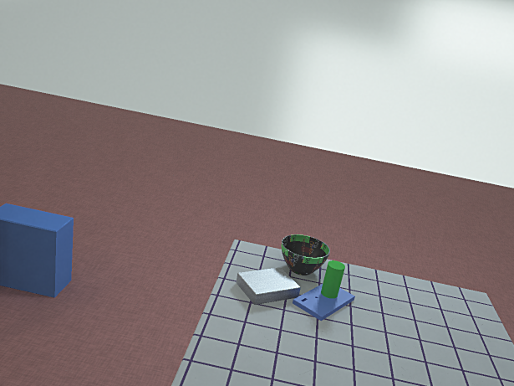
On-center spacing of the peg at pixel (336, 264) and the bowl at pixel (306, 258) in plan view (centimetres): 10.0 centimeters
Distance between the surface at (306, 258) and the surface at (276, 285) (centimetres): 8.5 centimeters
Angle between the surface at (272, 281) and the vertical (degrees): 90 deg
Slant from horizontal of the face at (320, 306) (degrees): 0 deg
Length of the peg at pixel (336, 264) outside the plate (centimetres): 5.9 centimeters
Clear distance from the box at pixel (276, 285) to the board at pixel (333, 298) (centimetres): 0.5 centimeters
